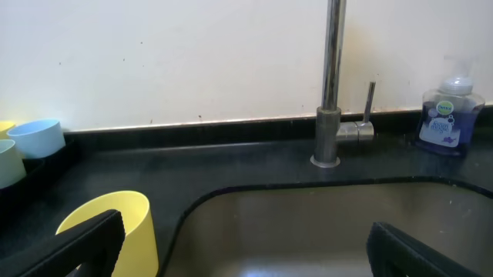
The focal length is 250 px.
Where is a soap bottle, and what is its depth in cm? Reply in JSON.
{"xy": [452, 105], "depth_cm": 39.0}
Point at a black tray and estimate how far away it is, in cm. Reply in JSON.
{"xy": [47, 168], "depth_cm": 42.9}
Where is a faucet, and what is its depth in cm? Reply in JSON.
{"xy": [334, 131], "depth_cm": 38.5}
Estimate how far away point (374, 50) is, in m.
0.45
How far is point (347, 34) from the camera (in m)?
0.43
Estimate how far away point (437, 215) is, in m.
0.38
